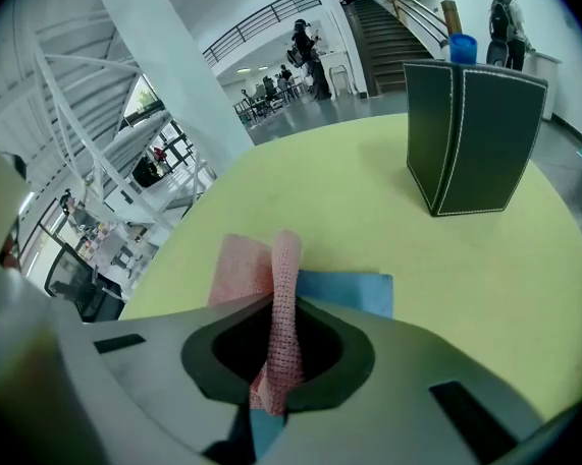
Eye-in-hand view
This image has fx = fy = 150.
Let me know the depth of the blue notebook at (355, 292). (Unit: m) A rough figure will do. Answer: Approx. 0.10 m.
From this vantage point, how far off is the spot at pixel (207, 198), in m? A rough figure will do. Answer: Approx. 0.32 m.
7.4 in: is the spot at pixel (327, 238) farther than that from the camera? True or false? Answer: False.
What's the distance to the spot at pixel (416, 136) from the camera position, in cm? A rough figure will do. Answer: Approx. 11 cm.
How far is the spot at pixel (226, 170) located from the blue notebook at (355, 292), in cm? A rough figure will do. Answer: Approx. 42 cm.
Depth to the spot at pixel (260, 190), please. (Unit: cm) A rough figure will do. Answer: Approx. 24 cm.
